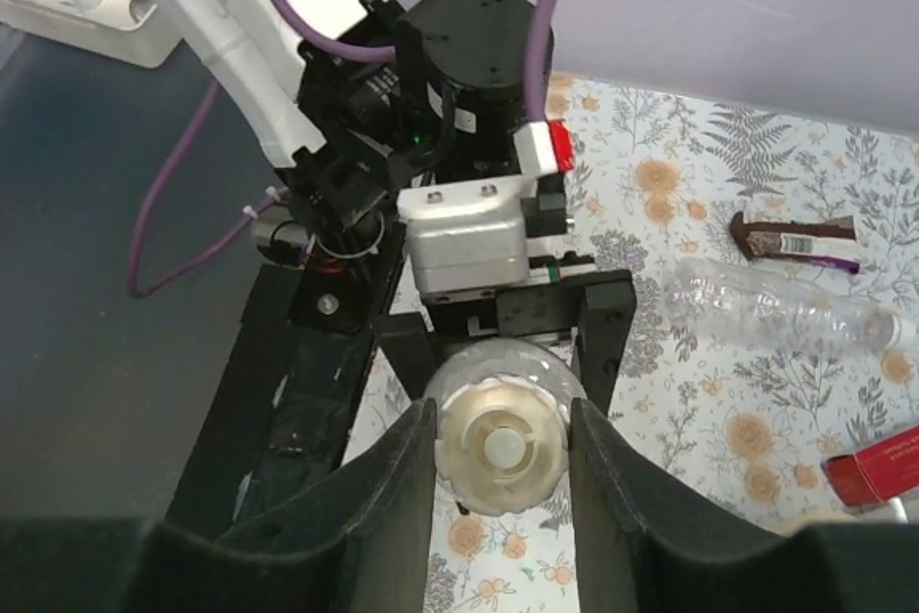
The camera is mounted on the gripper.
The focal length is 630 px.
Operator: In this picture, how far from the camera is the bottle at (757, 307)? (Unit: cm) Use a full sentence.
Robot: Looking through the camera, the bottle at (757, 307) is about 59.0 cm away.
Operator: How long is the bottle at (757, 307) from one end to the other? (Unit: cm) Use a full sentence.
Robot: Based on the photo, the length of the bottle at (757, 307) is estimated at 21.5 cm.
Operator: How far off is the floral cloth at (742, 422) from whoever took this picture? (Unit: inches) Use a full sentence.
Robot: Seen from the camera, the floral cloth at (742, 422) lies at a depth of 21.5 in.
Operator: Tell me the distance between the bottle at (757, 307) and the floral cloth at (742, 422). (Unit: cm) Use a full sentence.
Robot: The Euclidean distance from the bottle at (757, 307) to the floral cloth at (742, 422) measures 11.6 cm.
